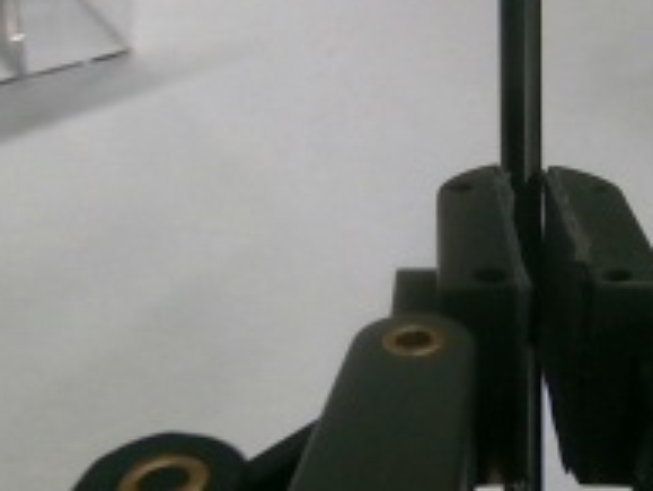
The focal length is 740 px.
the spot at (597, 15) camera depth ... 41.8cm
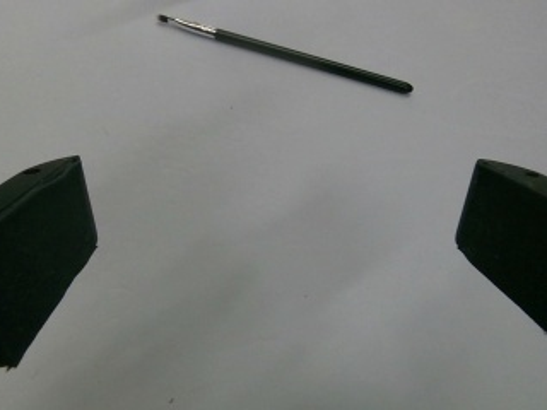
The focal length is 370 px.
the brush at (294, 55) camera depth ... 21.3cm
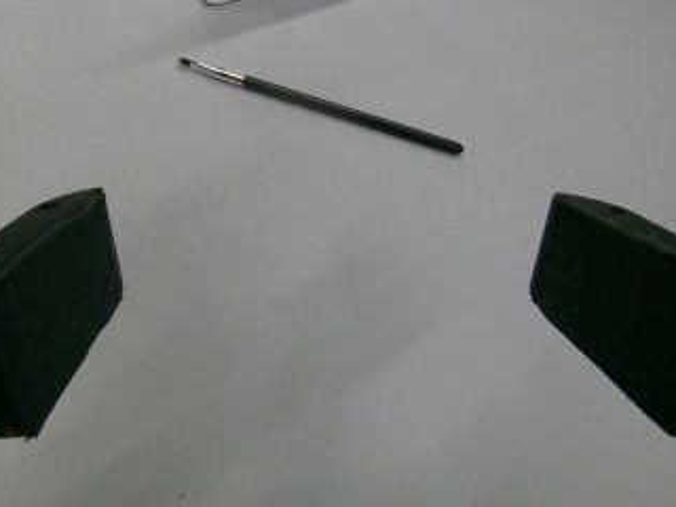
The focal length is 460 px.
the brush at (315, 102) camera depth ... 23.4cm
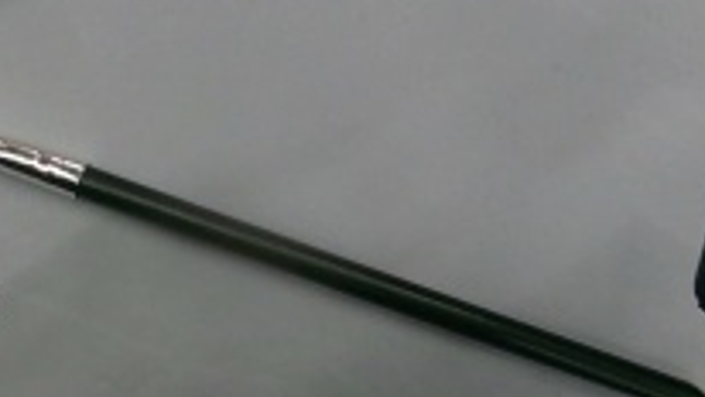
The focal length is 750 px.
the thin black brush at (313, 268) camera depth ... 13.0cm
